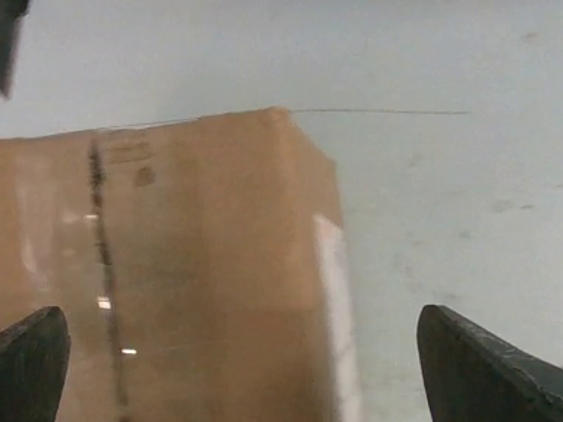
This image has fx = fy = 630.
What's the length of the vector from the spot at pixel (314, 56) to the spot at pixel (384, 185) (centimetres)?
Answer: 6.2 cm
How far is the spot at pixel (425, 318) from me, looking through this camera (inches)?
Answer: 5.7 in
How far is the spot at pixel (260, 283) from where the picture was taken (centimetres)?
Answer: 15.3 cm
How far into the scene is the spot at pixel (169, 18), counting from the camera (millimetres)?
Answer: 282 mm
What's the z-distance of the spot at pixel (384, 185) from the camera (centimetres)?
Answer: 26.0 cm
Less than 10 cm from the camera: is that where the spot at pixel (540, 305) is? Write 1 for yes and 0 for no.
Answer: 0
